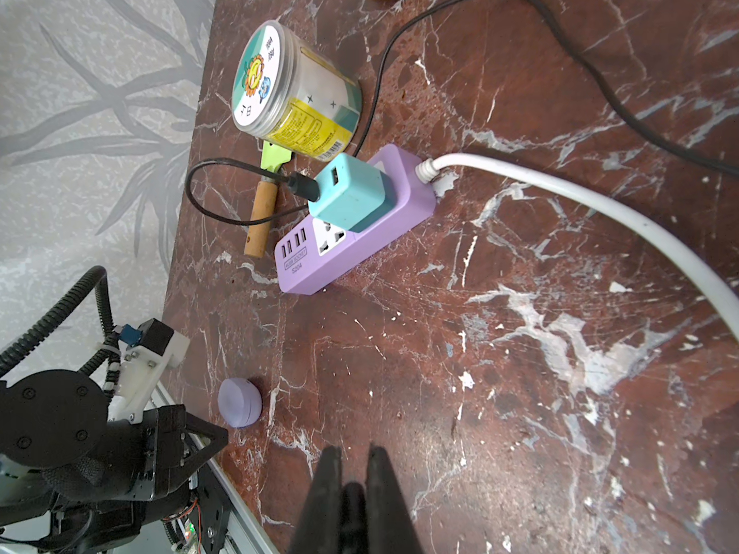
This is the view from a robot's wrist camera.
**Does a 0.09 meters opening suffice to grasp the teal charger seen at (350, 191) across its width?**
Yep.

